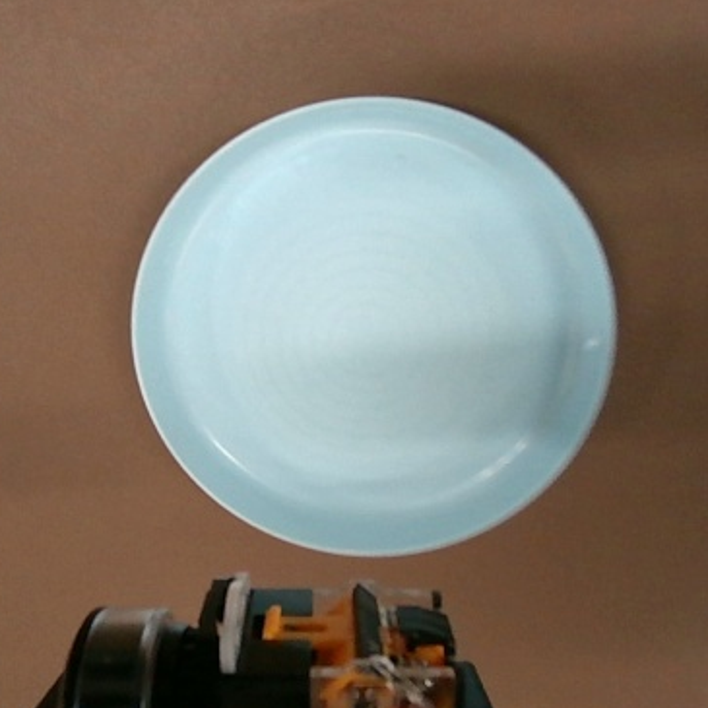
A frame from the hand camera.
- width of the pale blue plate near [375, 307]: 0.185 m
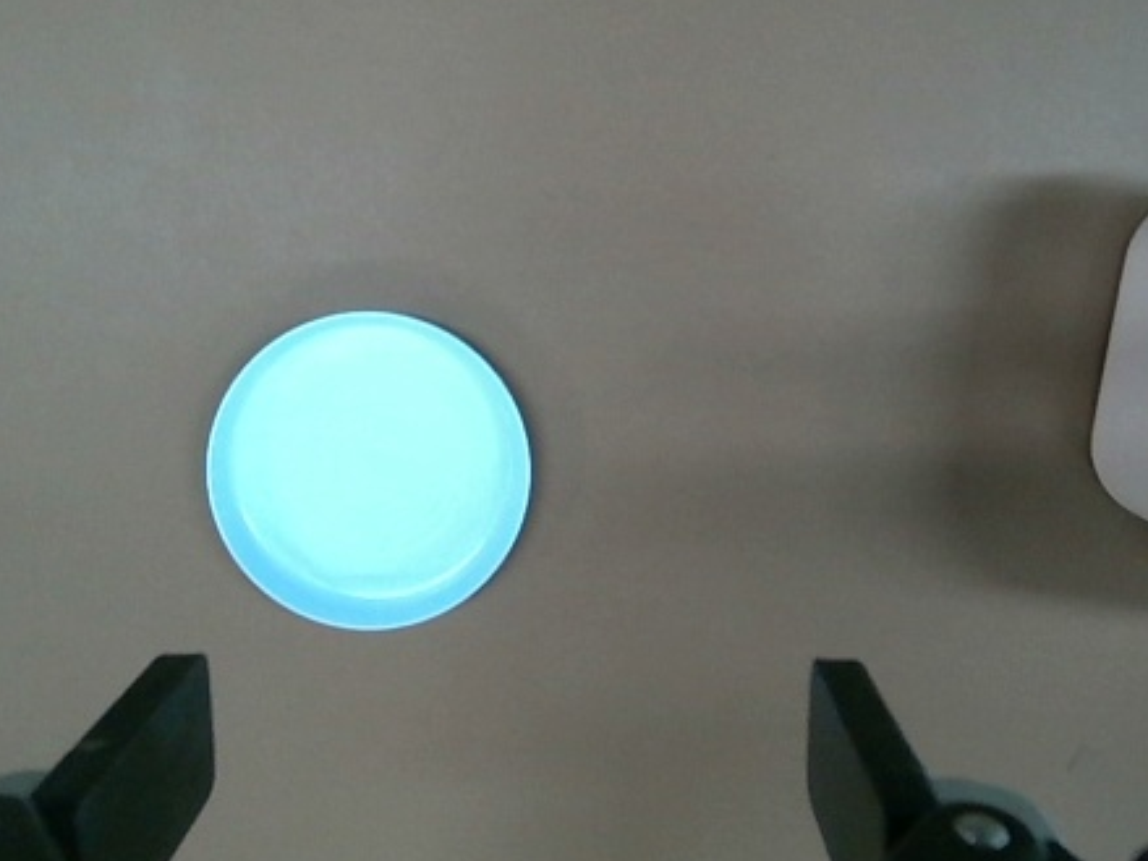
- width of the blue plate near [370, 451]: 0.186 m
